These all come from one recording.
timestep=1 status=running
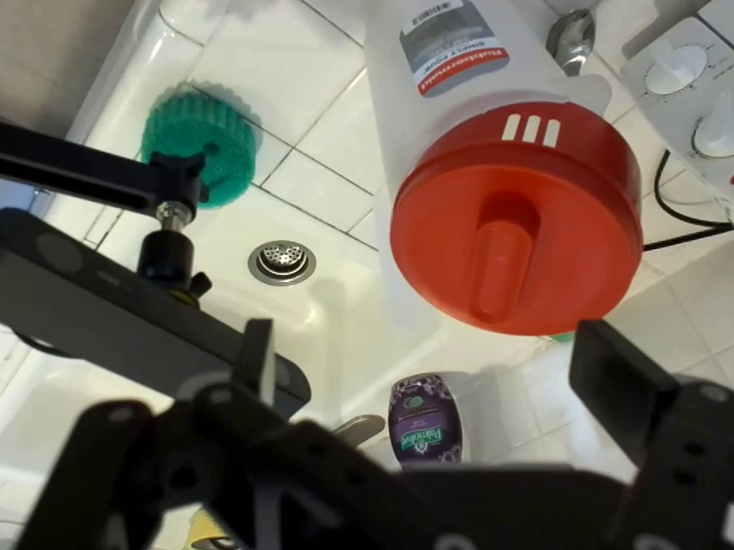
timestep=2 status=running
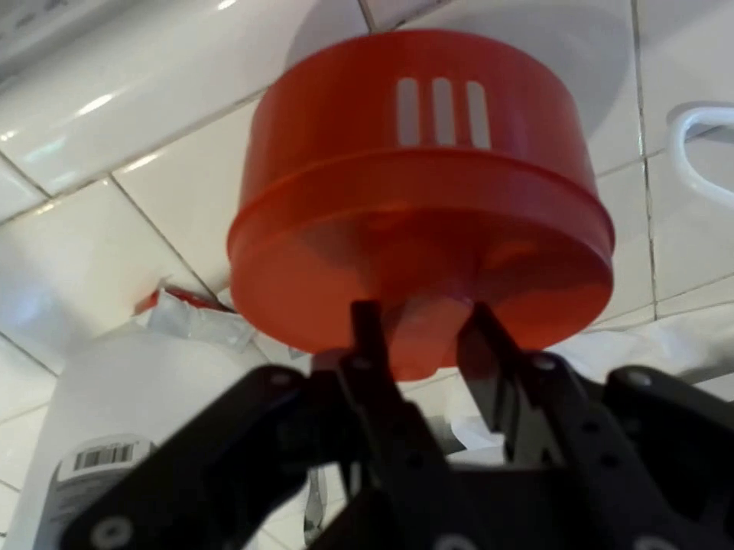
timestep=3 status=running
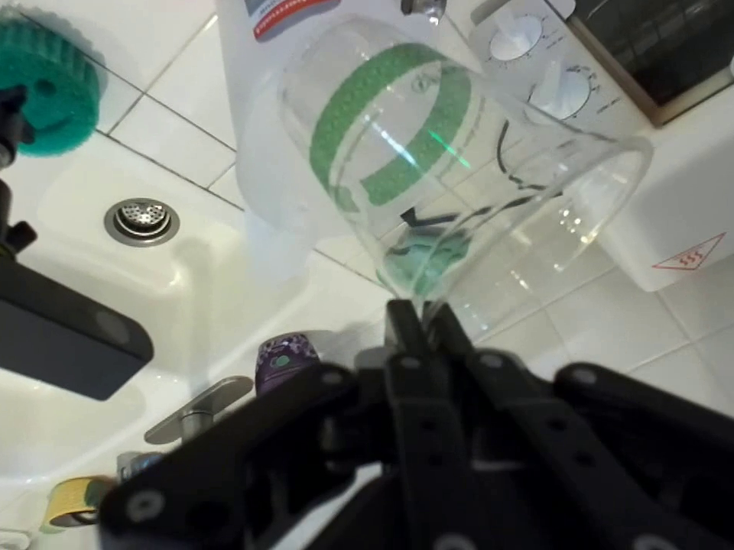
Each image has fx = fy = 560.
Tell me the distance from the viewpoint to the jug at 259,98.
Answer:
275 mm
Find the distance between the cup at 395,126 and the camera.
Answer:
176 mm
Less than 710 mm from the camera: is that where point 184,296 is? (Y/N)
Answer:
N
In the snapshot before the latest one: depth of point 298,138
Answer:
152 mm
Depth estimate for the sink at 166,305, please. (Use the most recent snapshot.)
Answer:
948 mm
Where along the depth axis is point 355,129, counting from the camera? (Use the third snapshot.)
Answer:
181 mm
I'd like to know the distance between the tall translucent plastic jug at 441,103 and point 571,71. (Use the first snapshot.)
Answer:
237 mm
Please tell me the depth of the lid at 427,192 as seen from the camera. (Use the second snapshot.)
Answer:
135 mm
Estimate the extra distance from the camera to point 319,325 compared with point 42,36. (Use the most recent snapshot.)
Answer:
438 mm
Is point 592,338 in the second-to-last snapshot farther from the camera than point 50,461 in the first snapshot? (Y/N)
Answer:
N
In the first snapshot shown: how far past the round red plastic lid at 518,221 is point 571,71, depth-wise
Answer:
218 mm
